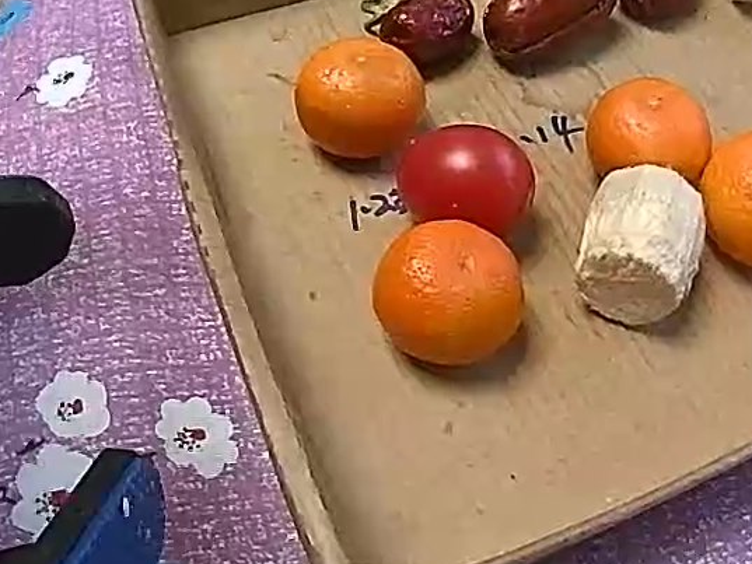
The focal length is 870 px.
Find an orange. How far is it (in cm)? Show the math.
Location: (448, 280)
Endpoints: (373, 293), (521, 293)
Apparent size = 521 − 373 = 148 px
Real size ≈ 3.2 cm
Distance = focal length × real size / apparent size = 870 × 3.2 / 148 = 18.8 cm
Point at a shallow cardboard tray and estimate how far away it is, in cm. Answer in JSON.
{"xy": [425, 483], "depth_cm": 18.0}
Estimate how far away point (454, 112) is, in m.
0.248
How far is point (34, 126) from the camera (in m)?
0.243
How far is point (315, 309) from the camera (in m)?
0.205
